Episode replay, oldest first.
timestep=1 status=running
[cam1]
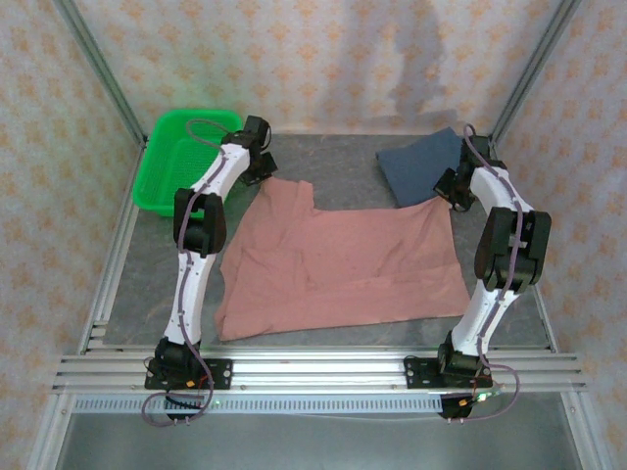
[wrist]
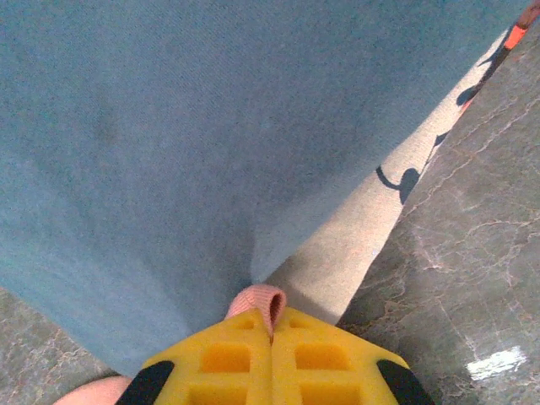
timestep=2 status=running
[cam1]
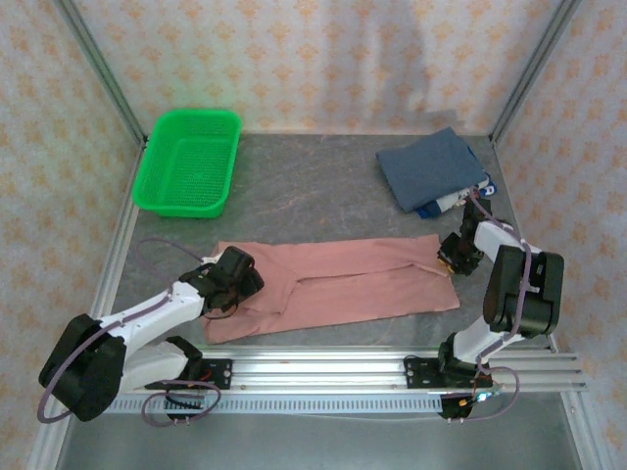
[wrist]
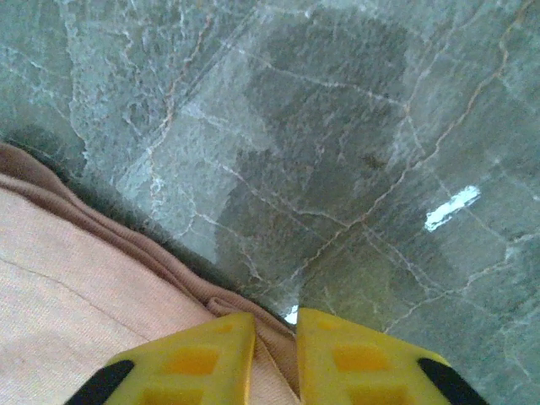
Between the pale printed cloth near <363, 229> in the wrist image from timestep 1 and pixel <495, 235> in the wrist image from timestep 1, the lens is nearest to the pale printed cloth near <363, 229> in the wrist image from timestep 1.
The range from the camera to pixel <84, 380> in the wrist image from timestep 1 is 20.7cm.
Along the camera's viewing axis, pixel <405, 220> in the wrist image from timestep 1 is 14.8cm out.
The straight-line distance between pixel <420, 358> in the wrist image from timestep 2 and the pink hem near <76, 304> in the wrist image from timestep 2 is 9.2cm.
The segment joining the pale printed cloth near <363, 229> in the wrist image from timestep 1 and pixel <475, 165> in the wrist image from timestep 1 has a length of 7.2cm.
